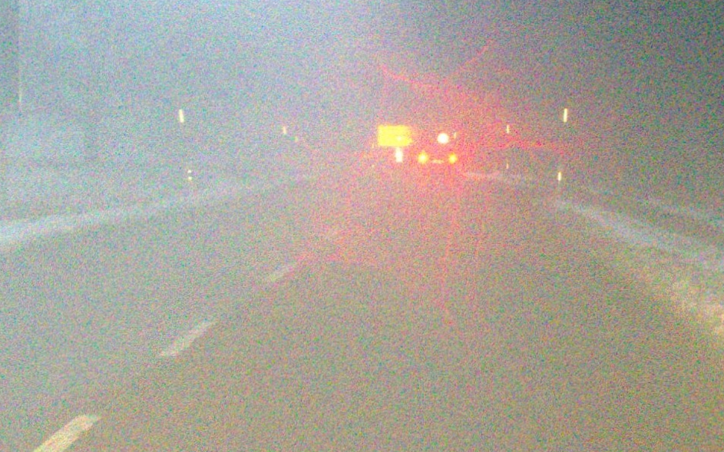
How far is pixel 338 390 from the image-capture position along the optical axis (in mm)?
14680

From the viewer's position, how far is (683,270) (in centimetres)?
2562

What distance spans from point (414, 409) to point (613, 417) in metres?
1.09

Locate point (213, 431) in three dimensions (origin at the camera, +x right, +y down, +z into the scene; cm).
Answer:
(-70, 96, 1240)

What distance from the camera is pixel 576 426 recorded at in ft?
43.0

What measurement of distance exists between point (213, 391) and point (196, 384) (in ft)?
1.09

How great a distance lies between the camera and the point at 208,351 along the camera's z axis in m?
16.6

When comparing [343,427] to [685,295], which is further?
[685,295]

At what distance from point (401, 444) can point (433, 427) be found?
0.87 m

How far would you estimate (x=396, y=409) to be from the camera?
44.7ft

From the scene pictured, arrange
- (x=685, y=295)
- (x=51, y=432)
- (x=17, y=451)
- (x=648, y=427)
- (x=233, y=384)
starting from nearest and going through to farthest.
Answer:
(x=17, y=451), (x=51, y=432), (x=648, y=427), (x=233, y=384), (x=685, y=295)

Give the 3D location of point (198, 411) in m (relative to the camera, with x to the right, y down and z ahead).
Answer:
(-0.83, 0.94, 13.45)

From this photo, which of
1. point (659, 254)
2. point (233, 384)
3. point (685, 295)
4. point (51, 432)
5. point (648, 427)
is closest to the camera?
point (51, 432)

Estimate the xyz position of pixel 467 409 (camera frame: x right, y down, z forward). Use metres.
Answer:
(0.55, 0.96, 13.85)

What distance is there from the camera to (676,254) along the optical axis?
30.1 meters

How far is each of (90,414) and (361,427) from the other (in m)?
1.31

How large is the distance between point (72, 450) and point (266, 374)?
3.50 metres

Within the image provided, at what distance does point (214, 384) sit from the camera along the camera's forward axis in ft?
48.3

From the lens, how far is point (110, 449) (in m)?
11.7

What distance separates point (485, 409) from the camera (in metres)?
13.7

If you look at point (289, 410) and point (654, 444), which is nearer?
point (654, 444)

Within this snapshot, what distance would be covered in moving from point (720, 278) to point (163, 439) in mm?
13114

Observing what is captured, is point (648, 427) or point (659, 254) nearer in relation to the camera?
point (648, 427)
